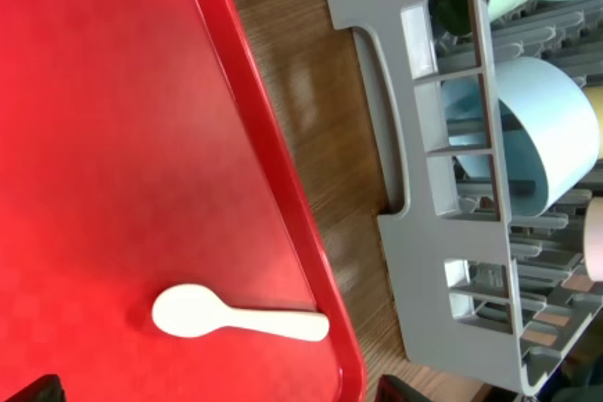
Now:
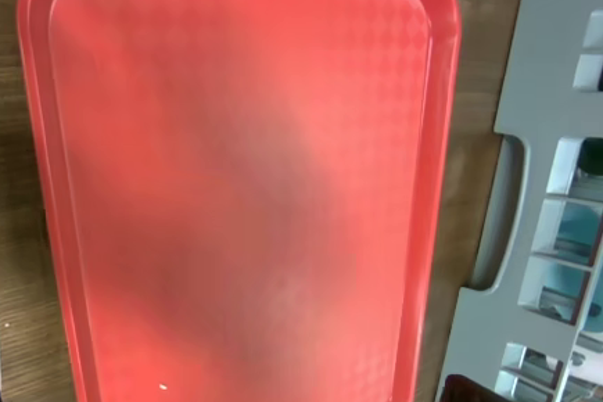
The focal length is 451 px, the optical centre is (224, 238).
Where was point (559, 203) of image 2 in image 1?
[431, 85]
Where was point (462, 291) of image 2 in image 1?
[379, 220]
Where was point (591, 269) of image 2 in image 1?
[491, 150]
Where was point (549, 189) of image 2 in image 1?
[415, 73]
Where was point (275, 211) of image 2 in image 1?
[55, 245]
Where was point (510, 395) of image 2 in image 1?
[472, 315]
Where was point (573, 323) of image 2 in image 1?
[498, 218]
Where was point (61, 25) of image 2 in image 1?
out of view
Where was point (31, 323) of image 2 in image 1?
out of view
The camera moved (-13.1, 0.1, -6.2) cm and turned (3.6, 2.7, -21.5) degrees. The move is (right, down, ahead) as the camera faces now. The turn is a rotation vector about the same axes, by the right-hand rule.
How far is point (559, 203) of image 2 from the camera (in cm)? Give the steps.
In image 1: (431, 85)
Lens distortion: small
Corrected for the turn = (431, 85) rotated by (-3.6, -2.7, 21.5) degrees = (438, 197)
Parallax in x = 438 − 559 = -121 px
Pixels from centre = 438 − 224 = 214 px
Depth = (focal length × move right − pixels from centre × move ahead) ÷ parallax = (451 × (-13.1) − 214 × (-6.2)) ÷ (-121) = (-5908.1 − (-1326.8)) ÷ (-121) = -4581.3 ÷ (-121) = 37.9 cm
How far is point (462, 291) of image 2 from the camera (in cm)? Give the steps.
In image 1: (379, 220)
Lens distortion: small
Corrected for the turn = (379, 220) rotated by (-3.6, -2.7, 21.5) degrees = (347, 301)
Parallax in x = 347 − 462 = -115 px
Pixels from centre = 347 − 224 = 123 px
Depth = (focal length × move right − pixels from centre × move ahead) ÷ parallax = (451 × (-13.1) − 123 × (-6.2)) ÷ (-115) = (-5908.1 − (-762.6)) ÷ (-115) = -5145.5 ÷ (-115) = 44.7 cm
